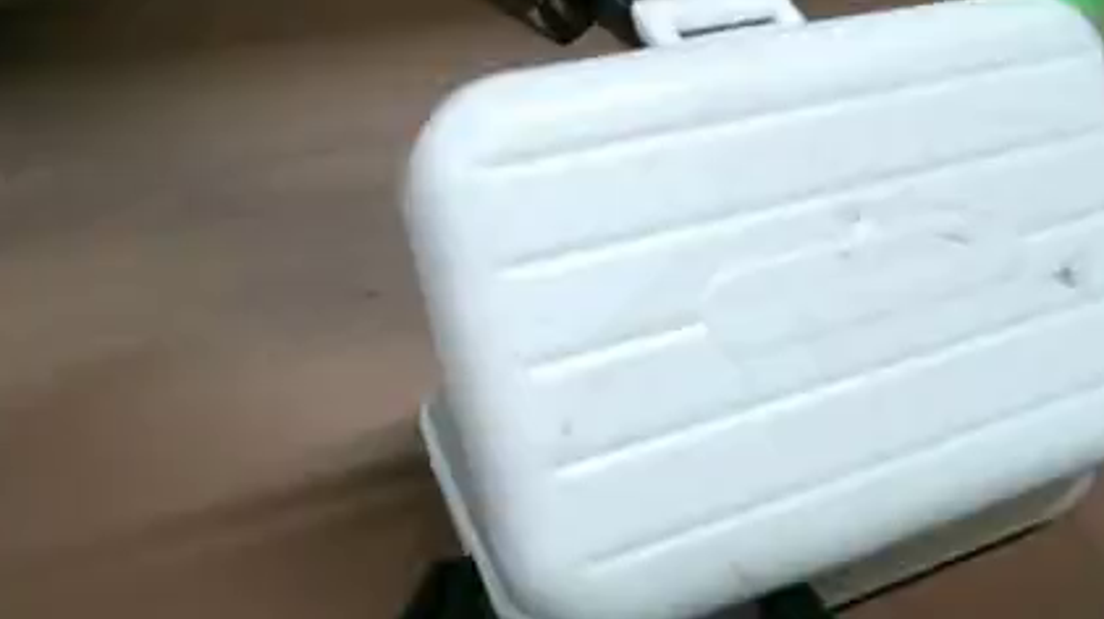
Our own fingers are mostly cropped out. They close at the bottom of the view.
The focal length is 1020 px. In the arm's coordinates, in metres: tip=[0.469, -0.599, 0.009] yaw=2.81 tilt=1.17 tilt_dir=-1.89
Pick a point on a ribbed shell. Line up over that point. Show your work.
Ribbed shell: pixel (801, 331)
Where the gripper would land: (632, 611)
Offset right in the picture ≈ 0.025 m
Offset up in the picture ≈ 0.000 m
Picture right, in the arm's axes = (cos(yaw), sin(yaw)) = (cos(2.81), sin(2.81)) = (-0.946, 0.326)
Picture up, in the arm's axes = (-sin(yaw), cos(yaw)) = (-0.326, -0.946)
Move = offset right × picture right + offset up × picture up = 0.025 × (-0.946, 0.326) + 0.000 × (-0.326, -0.946) = (-0.024, 0.008) m
Goal = tip + move = (0.469, -0.599) + (-0.024, 0.008) = (0.445, -0.591) m
Distance to move = √((-0.024)² + 0.008²) = 0.025 m
Already lined up (within 0.02 m)? 0.025 ≥ 0.02, so no
